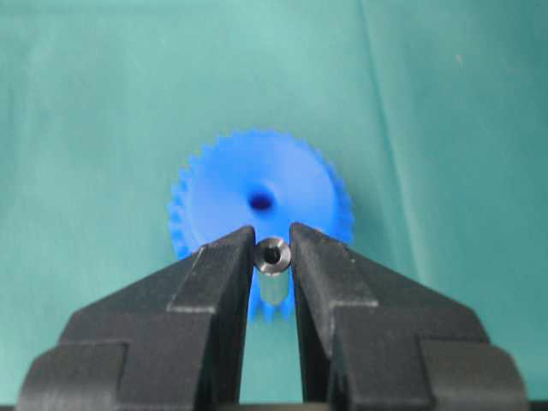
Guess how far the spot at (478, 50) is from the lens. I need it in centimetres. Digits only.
32.7
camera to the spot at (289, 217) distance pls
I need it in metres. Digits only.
0.247
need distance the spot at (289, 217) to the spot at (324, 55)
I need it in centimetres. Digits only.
12.2
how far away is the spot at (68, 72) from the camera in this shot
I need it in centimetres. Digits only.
31.4
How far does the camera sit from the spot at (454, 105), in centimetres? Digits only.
31.5
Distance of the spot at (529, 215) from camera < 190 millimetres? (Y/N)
N.
